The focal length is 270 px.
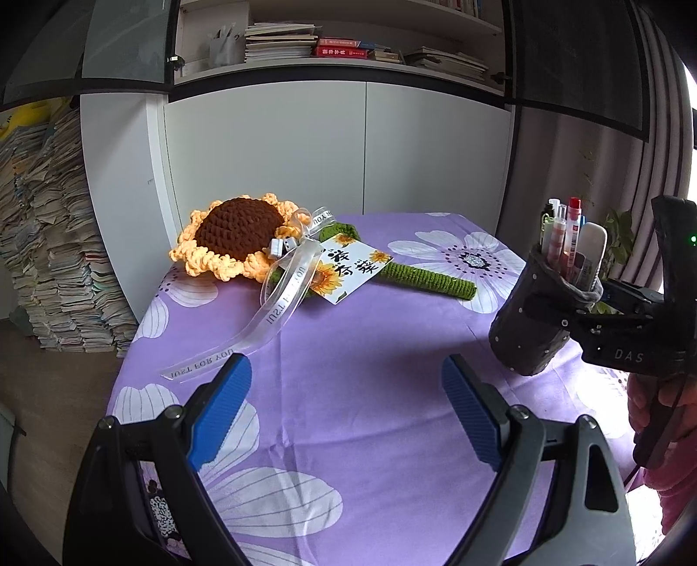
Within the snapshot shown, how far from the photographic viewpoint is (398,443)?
165mm

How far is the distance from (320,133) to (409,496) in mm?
698

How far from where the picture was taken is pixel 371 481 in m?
0.14

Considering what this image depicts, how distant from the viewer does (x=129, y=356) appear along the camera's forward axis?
20.6 cm

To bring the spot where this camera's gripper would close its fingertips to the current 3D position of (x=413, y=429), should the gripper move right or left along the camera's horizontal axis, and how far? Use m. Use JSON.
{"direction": "right", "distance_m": 0.047}

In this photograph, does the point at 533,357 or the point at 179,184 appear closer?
the point at 533,357

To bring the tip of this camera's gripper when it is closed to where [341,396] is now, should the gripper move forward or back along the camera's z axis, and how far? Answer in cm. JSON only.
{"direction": "forward", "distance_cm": 6.9}

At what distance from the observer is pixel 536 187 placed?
0.71m

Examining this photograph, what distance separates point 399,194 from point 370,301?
0.53 meters

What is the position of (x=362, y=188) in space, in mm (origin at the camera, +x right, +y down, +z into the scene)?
(36, -263, 701)

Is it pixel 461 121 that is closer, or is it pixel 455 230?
pixel 455 230

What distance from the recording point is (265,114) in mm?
524

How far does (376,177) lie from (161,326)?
63.0cm

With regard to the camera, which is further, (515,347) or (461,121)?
(461,121)

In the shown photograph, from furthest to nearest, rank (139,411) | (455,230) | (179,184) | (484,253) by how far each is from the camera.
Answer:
(179,184)
(455,230)
(484,253)
(139,411)

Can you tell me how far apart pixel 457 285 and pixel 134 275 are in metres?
0.80

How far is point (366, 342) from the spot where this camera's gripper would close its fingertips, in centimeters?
12.2

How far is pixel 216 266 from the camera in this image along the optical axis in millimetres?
286

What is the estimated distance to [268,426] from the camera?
0.17m

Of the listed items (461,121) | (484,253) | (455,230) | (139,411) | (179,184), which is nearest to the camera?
(139,411)

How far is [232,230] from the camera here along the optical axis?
311 mm

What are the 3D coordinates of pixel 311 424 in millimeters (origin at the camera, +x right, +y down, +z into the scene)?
(-28, 103, 177)

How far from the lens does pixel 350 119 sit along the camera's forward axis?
1.913ft

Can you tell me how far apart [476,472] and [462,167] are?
2.677 feet

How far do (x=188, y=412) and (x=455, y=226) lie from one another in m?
0.53

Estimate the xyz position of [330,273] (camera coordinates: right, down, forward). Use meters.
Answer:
(-0.021, -0.012, 0.295)

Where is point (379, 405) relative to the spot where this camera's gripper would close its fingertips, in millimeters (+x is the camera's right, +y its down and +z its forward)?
(24, 59, 62)
